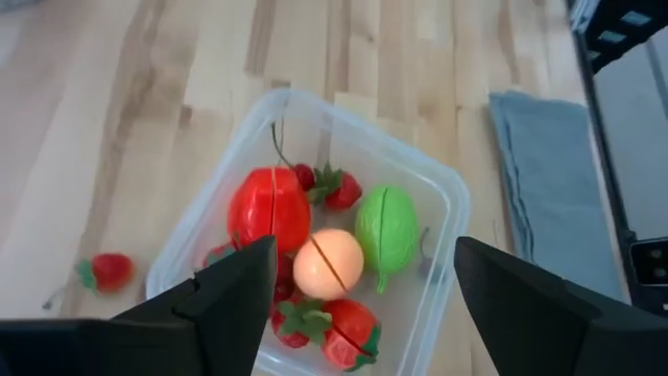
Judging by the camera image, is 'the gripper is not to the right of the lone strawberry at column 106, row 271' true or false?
false
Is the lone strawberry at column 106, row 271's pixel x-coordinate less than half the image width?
yes
